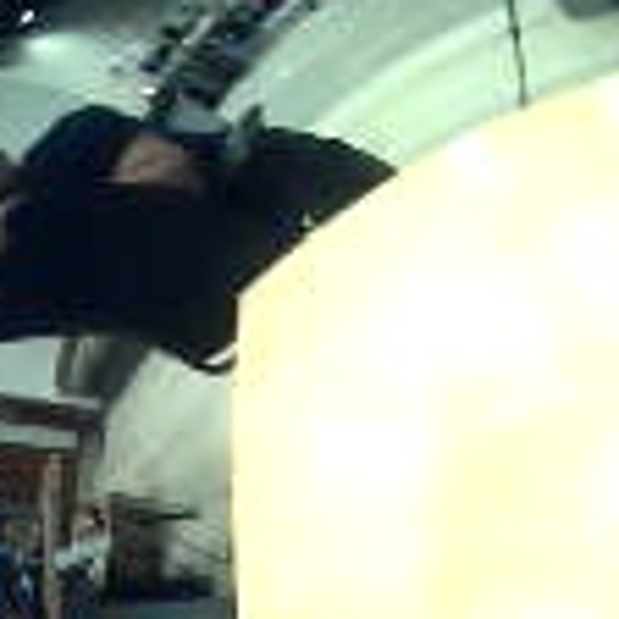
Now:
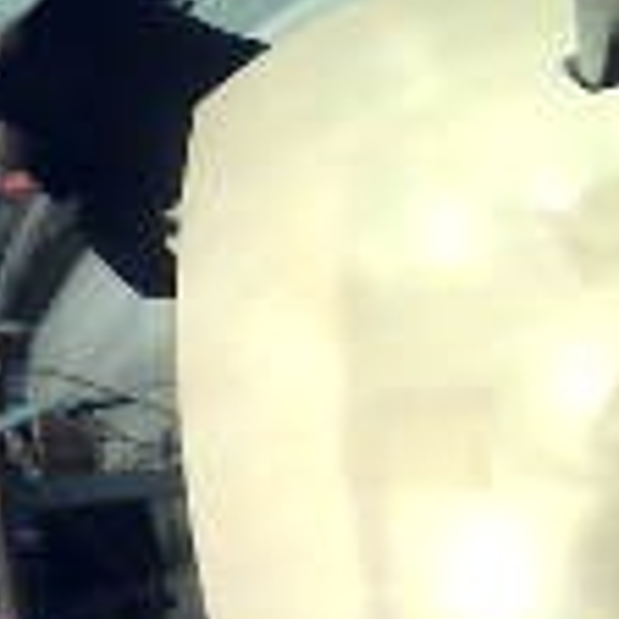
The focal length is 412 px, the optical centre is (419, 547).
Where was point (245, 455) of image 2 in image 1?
out of view
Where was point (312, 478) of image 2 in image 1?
out of view
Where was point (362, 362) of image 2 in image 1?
out of view
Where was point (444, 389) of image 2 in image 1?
out of view
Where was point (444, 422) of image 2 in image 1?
out of view
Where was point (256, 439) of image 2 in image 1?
out of view
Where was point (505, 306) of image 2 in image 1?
out of view
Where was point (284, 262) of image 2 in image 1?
[348, 615]
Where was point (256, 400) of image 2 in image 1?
out of view
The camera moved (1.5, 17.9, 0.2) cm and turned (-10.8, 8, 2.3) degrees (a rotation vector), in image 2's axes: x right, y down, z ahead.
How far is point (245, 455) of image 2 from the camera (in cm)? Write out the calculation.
In image 1: out of view, so can't triangulate
Depth by eye ~ 26.2 cm
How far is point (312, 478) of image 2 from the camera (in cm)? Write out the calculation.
In image 1: out of view, so can't triangulate
Depth by eye ~ 23.8 cm
